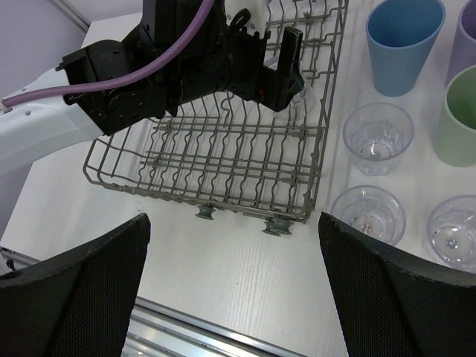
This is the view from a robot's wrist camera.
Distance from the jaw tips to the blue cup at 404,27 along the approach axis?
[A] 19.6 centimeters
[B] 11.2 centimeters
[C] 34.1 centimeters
[C] 34.1 centimeters
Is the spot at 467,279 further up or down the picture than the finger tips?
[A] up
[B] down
[B] down
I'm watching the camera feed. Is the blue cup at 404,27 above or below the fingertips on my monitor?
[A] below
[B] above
[B] above
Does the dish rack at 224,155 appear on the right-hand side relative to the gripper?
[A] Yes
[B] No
[B] No
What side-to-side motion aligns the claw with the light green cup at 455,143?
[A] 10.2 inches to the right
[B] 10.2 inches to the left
[A] 10.2 inches to the right
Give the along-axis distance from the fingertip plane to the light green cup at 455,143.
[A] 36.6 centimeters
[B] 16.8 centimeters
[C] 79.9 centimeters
[B] 16.8 centimeters
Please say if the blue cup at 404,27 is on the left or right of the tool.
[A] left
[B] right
[B] right
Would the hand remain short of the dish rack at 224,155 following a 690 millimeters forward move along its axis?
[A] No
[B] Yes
[A] No
